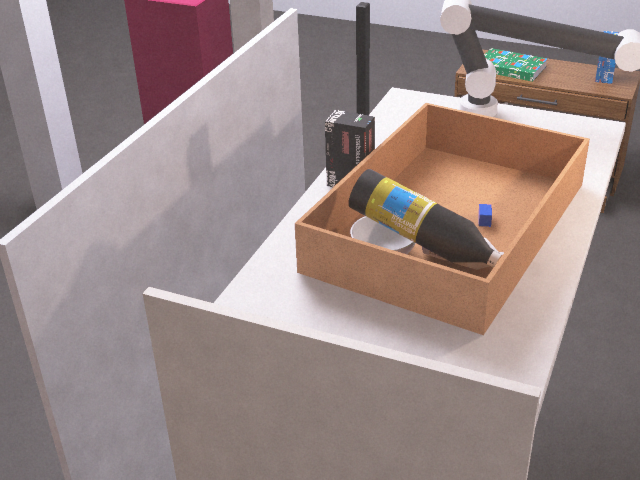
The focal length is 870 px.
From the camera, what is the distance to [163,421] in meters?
2.230

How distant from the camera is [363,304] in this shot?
65.97 inches

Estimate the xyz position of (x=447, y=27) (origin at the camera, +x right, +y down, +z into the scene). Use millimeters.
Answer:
(317, -528, 2173)

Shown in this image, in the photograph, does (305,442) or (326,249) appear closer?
(305,442)

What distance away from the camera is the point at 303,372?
4.617 ft

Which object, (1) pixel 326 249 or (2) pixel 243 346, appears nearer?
(2) pixel 243 346

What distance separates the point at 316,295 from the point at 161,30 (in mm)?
1836

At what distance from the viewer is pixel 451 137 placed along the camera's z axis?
211.9 centimetres

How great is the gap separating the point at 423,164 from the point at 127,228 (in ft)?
2.348

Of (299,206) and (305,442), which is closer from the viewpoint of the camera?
(305,442)

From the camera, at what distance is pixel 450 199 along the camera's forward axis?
197.1 cm

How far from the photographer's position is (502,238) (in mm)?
1839

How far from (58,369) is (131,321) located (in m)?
0.256

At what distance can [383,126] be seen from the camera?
227.9 cm

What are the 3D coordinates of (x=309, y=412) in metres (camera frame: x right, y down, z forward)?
(-0.017, 0.287, 1.455)

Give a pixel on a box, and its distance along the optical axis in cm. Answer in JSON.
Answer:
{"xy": [347, 143], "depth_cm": 195.2}

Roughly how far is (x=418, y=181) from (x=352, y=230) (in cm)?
32.3

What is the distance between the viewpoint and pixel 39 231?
1.619m
